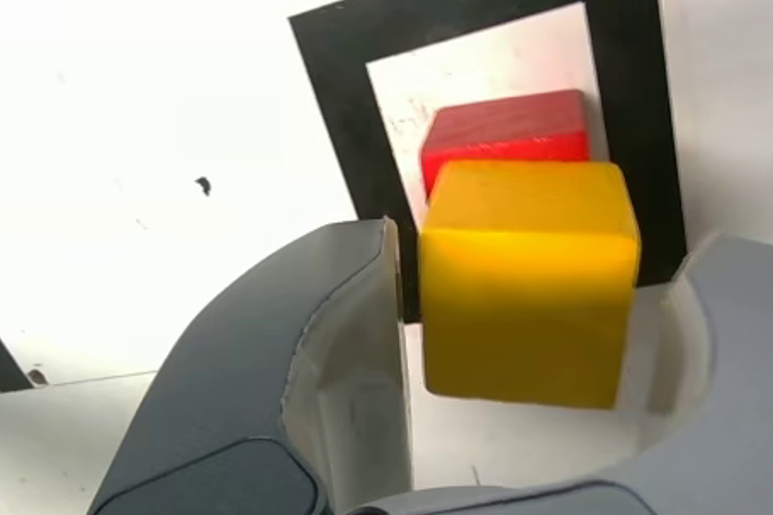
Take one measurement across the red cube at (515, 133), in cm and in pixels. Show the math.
Real size ≈ 4.2 cm
Edges: (421, 155), (586, 117)
Apparent size = √((586 − 421)² + (155 − 117)²) = 169 px
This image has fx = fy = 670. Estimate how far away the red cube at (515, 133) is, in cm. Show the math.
Distance from the camera = focal length × real size ÷ apparent size = 670 × 4.2 ÷ 169 = 16.7 cm
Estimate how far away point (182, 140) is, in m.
0.215
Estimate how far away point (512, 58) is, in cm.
18.3
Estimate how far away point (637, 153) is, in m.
0.190
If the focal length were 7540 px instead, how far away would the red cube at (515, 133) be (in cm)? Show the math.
Distance from the camera = focal length × real size ÷ apparent size = 7540 × 4.2 ÷ 169 = 187.4 cm
